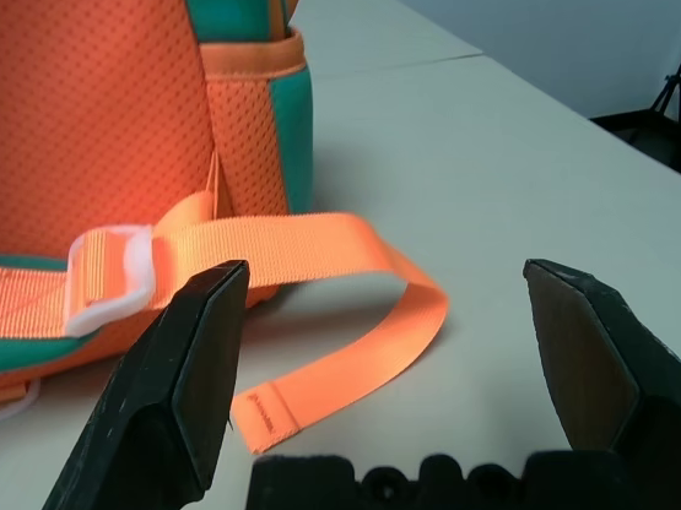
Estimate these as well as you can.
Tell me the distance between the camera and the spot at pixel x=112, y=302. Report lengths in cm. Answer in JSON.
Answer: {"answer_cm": 15.3}
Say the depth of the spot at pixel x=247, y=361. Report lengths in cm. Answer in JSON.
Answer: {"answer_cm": 19.6}
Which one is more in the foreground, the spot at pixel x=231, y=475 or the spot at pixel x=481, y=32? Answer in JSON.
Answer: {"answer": "spot at pixel x=231, y=475"}
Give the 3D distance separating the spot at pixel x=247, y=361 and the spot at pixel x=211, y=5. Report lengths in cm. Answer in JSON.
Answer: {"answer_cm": 13.3}
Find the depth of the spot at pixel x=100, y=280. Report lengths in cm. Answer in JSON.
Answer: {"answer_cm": 15.5}
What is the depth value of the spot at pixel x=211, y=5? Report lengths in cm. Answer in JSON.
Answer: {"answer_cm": 16.4}
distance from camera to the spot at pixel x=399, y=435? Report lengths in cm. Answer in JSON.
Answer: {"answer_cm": 17.0}
